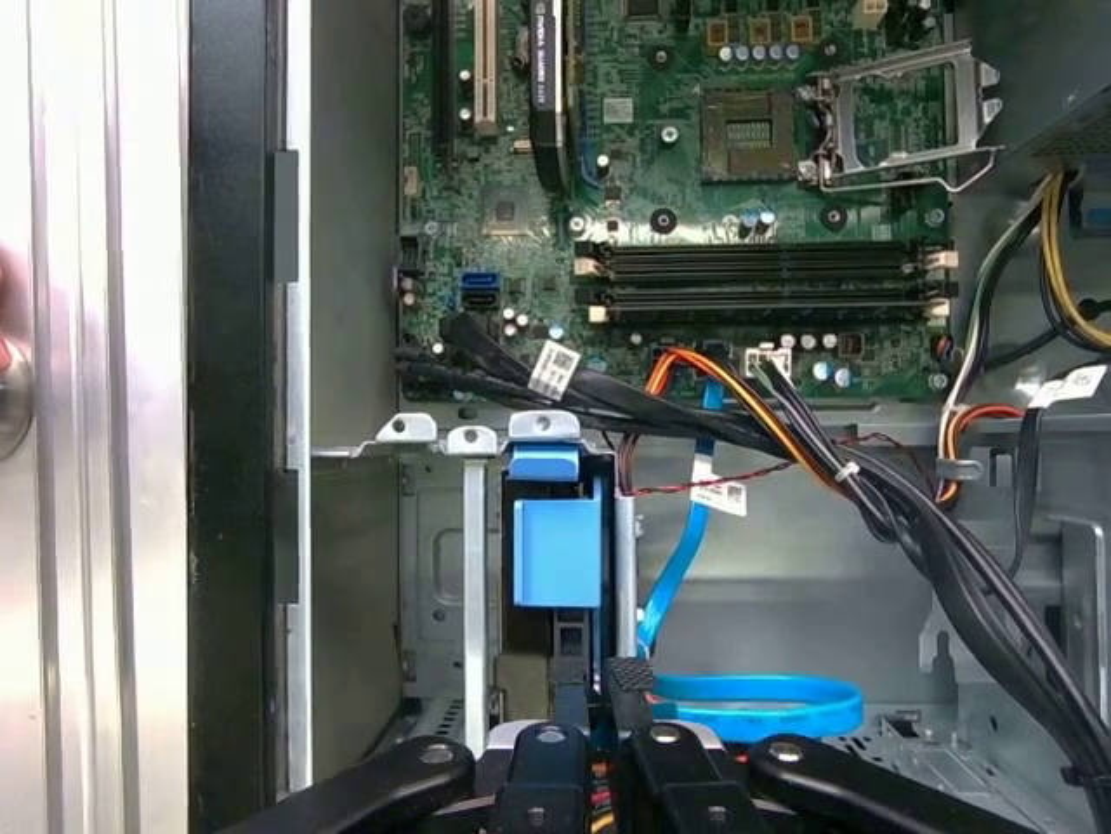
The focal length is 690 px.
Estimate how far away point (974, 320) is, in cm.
29.6
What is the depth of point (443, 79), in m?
0.315
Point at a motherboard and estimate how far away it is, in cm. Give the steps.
Position in the image: (615, 195)
Opposite edges: (401, 199), (946, 199)
Size in pixels = 946 - 401 = 545 px
Actual size ~ 24.4 cm
Distance = focal length * actual size / size in pixels = 690 * 24.4 / 545 = 30.9 cm
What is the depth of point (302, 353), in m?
0.165
